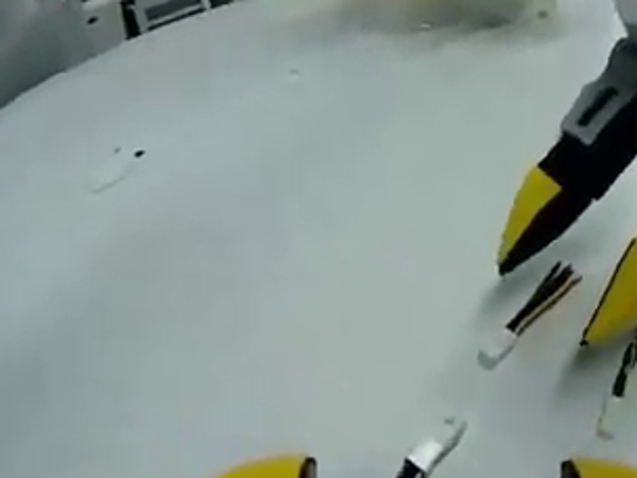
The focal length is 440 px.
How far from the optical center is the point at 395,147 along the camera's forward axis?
326 millimetres

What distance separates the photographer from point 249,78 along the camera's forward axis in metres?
0.492

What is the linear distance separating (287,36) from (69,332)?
1.769ft

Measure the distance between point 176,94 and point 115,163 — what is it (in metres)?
0.149

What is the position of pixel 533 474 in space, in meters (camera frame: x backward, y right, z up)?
(-0.135, 0.076, -0.091)

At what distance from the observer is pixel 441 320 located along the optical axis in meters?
0.199

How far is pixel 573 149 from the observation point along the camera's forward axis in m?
0.163

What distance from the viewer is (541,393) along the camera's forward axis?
16.1 centimetres

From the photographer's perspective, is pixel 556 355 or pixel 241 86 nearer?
pixel 556 355

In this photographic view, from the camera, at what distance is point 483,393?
0.547ft

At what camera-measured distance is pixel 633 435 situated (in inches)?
5.28

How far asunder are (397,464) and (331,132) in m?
0.268

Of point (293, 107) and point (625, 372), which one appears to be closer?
point (625, 372)

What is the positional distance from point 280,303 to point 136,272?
0.335 feet

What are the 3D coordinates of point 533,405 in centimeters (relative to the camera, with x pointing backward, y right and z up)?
(-15.7, 8.6, -7.0)

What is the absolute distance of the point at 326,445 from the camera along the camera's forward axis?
0.532 feet

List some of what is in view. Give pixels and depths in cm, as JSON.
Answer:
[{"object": "white round table", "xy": [95, 303], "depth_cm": 24.3}]

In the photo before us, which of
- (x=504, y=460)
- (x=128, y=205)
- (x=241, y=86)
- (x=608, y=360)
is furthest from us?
(x=241, y=86)
